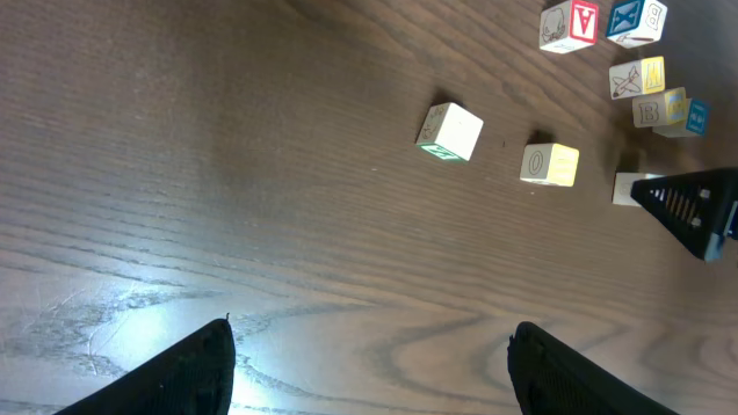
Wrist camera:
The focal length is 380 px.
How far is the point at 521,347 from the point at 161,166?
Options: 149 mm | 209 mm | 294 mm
209 mm
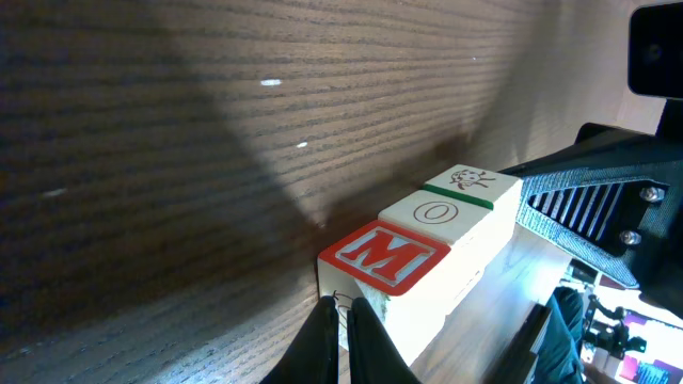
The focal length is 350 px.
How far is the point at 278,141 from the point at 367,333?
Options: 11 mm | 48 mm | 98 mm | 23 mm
48 mm
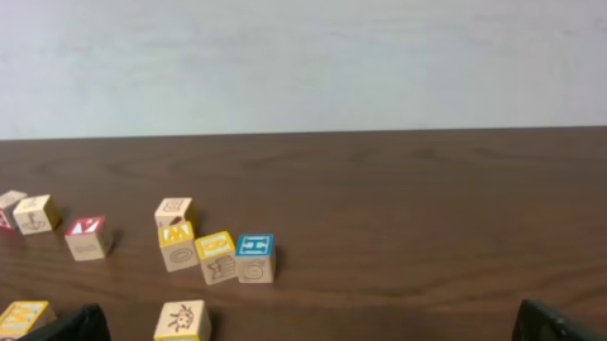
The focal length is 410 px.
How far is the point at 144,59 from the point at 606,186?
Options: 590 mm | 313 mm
590 mm
